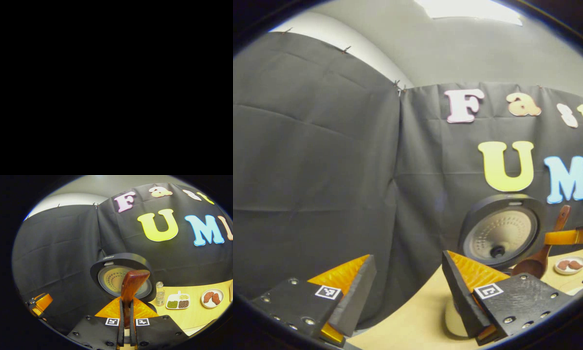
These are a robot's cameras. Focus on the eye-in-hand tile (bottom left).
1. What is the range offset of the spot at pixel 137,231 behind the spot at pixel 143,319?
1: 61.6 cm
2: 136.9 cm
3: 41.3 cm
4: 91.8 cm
1: 61.6 cm
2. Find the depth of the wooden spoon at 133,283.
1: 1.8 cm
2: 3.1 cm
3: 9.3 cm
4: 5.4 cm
3: 9.3 cm
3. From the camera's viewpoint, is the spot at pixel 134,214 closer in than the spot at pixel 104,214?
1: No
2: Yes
2: Yes
